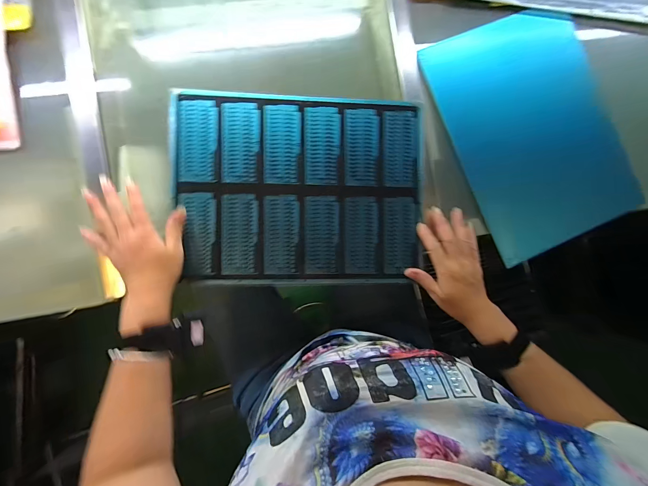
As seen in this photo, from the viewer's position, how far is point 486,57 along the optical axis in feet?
1.774

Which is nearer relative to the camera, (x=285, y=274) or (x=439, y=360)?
(x=439, y=360)

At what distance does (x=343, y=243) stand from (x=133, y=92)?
0.396m

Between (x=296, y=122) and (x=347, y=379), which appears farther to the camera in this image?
(x=296, y=122)

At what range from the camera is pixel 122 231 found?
0.405 m

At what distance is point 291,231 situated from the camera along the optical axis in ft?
1.551

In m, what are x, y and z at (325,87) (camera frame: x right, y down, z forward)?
(0.002, -0.250, 0.479)

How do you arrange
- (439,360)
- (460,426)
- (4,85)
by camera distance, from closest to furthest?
(460,426)
(439,360)
(4,85)

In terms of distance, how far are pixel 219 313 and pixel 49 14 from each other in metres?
0.530

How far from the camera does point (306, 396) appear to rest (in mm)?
256

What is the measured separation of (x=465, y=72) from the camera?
58.7cm

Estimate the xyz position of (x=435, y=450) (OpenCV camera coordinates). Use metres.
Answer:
(0.083, 0.154, 0.220)

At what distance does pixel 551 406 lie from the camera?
1.250 ft

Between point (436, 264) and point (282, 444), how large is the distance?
34.0 centimetres

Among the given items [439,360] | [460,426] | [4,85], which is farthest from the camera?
[4,85]

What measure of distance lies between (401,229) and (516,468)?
33.0cm

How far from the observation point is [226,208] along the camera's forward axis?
0.460 m

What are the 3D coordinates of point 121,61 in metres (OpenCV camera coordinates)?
(-0.304, -0.272, 0.446)

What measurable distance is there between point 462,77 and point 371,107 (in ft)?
0.831

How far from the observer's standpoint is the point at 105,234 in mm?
404

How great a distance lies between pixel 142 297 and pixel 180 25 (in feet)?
1.339

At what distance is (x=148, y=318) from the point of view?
36.9 cm
